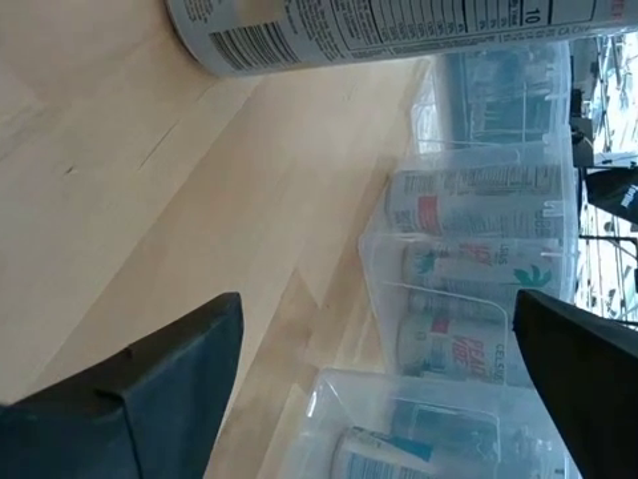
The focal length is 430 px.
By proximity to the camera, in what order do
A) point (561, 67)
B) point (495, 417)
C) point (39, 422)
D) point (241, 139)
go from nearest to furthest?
point (39, 422), point (241, 139), point (495, 417), point (561, 67)

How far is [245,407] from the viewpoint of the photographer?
206 mm

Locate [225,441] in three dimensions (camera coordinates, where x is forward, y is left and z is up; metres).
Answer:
(0.194, 0.042, -0.090)

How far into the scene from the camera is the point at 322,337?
279 millimetres

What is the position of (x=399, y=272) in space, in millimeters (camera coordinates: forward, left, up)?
(372, -70, -28)

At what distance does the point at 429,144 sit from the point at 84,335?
1.390 ft

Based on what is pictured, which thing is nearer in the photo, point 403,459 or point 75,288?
point 75,288

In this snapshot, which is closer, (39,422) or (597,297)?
(39,422)

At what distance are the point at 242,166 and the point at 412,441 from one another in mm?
208

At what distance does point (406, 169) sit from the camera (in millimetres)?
383

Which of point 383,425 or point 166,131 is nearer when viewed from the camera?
point 166,131

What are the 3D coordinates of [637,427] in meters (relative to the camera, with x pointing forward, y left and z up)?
(0.068, -0.052, -0.031)

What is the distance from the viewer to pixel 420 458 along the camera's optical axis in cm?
27.1

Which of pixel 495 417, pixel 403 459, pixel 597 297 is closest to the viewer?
pixel 495 417

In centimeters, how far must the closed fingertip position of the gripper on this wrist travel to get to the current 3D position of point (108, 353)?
8.7

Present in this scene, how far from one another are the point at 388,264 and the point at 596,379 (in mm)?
280

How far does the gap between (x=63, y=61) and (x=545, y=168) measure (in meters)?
0.311

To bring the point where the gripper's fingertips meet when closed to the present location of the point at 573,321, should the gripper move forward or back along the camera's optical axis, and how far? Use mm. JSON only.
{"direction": "back", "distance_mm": 24}

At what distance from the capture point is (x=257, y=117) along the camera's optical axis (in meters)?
0.204

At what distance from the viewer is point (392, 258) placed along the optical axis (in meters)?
0.358

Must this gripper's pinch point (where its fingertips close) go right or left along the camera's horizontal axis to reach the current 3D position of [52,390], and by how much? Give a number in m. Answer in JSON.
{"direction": "left", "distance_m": 0.052}

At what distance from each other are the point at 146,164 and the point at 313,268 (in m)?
0.134

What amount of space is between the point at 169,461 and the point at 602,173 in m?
3.173

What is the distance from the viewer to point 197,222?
172 millimetres

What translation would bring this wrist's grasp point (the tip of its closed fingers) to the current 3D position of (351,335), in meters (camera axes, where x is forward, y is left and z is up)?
(0.216, -0.011, -0.054)

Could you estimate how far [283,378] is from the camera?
237mm

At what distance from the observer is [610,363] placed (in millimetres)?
73
